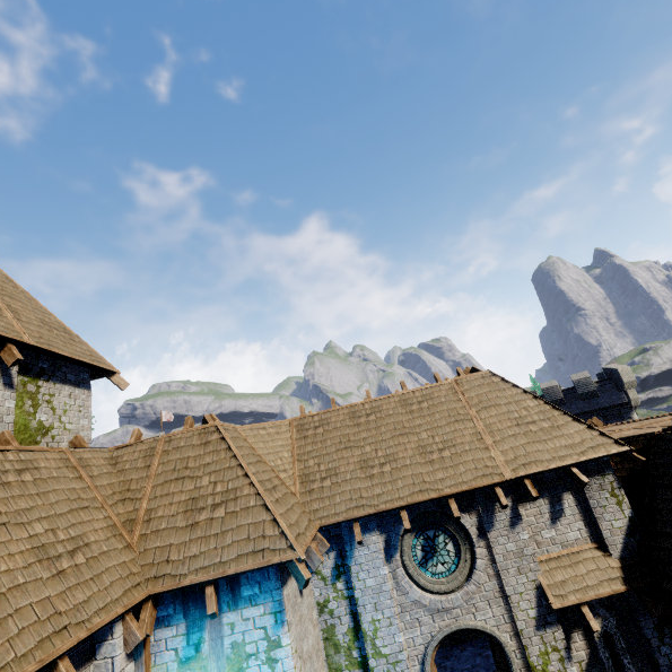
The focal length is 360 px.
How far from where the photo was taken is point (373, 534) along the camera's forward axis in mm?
10006

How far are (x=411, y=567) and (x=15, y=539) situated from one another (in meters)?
8.75

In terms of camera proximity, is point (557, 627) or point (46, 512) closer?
point (46, 512)

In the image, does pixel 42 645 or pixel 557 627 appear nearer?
pixel 42 645

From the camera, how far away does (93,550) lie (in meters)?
6.83

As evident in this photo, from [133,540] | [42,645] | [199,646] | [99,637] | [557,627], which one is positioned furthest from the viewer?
[557,627]

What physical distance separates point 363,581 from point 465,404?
19.5 feet

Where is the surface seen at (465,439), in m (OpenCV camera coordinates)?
(3.95, 3.17, 10.97)

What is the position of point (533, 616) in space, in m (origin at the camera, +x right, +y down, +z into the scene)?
(5.00, 7.09, 9.20)

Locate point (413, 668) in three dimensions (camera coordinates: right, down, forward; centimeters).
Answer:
(195, 829, 914)

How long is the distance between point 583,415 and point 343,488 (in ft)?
94.5

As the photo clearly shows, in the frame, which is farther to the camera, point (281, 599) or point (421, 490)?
point (421, 490)

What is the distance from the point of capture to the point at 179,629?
7259mm

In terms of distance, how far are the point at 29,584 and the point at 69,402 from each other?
6.68 meters

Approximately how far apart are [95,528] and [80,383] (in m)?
5.84

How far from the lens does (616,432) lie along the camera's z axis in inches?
519

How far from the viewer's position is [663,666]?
871 centimetres

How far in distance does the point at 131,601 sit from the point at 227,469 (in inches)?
115

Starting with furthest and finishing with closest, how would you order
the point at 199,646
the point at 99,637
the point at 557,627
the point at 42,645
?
the point at 557,627
the point at 199,646
the point at 99,637
the point at 42,645

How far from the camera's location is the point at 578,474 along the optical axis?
971cm

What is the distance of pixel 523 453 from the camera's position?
10.3 meters

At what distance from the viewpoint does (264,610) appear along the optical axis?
7.25m

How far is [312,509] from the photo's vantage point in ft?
33.6
